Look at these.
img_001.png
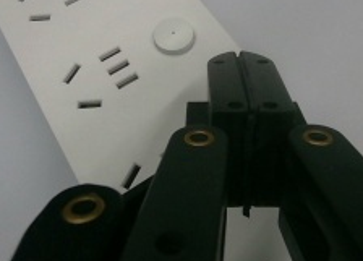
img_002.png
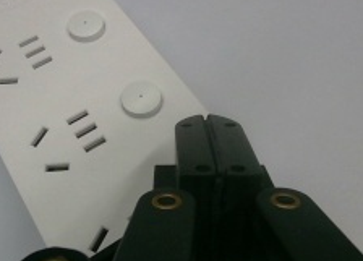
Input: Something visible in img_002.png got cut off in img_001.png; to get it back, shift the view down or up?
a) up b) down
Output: a
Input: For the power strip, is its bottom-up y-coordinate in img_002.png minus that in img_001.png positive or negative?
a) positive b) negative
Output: b
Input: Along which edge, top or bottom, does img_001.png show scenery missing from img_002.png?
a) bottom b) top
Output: a
